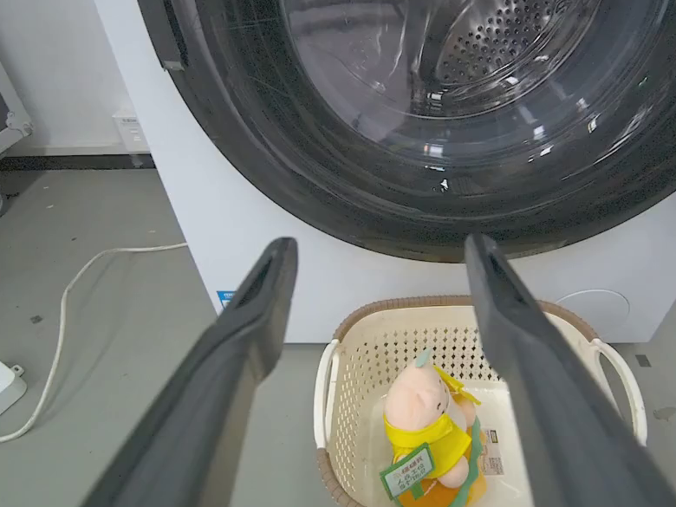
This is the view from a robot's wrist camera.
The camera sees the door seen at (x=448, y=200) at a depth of 39.0 cm.
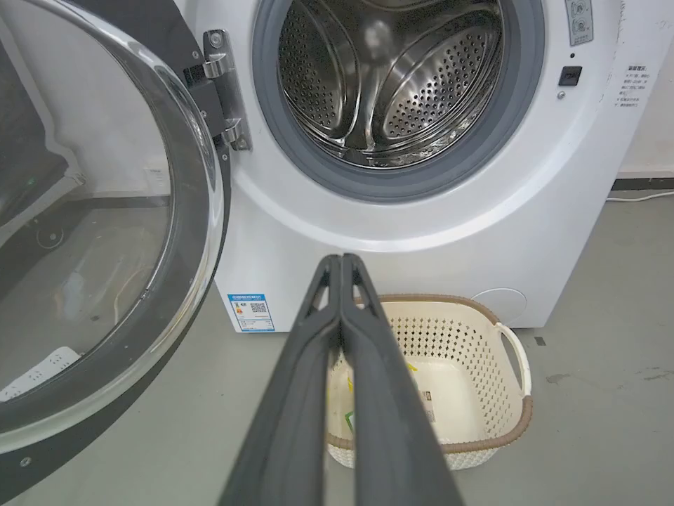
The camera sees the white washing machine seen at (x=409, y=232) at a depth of 53.5 cm.
